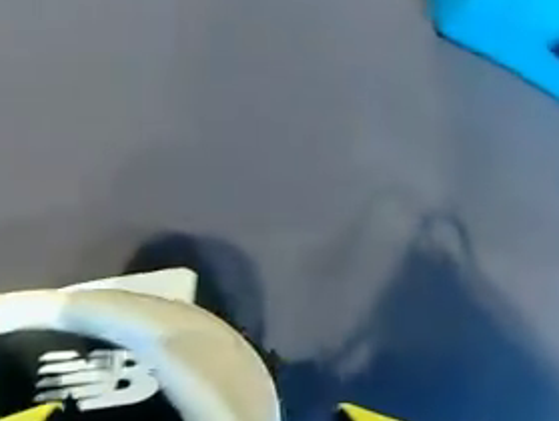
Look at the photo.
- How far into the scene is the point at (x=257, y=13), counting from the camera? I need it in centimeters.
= 23.0
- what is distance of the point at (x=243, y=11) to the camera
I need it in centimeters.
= 22.7
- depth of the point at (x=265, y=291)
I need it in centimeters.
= 20.0
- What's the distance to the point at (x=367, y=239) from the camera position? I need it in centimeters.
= 22.3
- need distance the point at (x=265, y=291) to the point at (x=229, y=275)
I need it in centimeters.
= 1.9
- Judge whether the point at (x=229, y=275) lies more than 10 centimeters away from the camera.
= yes
